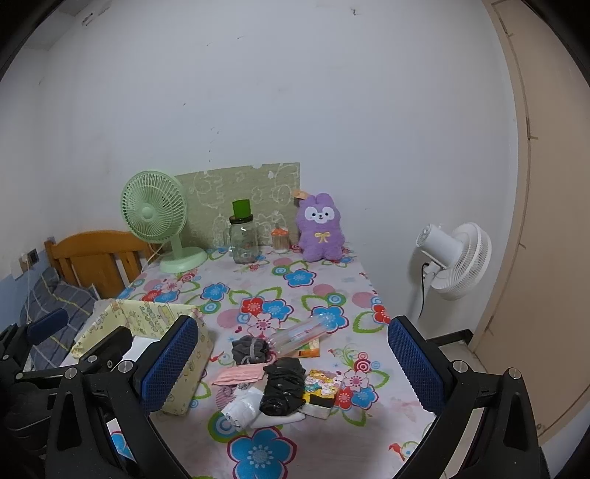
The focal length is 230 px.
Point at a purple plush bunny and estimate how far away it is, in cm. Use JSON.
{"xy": [318, 217], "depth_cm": 66.9}
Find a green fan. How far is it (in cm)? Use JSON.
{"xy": [152, 198], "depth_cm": 50.2}
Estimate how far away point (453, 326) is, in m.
1.025
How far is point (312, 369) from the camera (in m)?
0.302
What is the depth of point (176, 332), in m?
0.089
